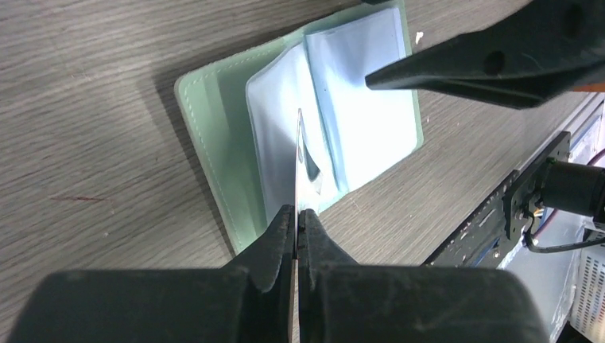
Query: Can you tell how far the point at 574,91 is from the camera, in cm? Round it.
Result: Maybe 50cm.
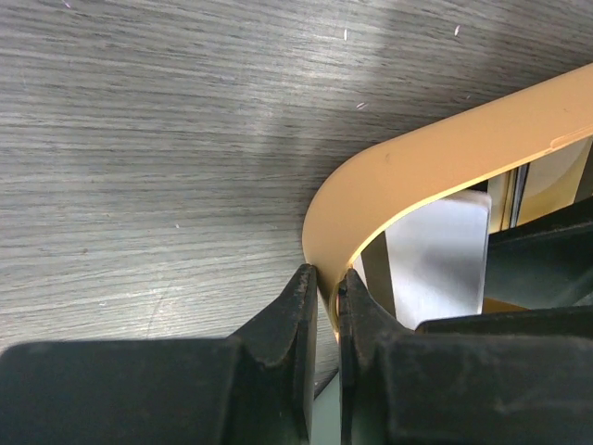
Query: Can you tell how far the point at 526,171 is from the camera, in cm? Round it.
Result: Maybe 17cm.
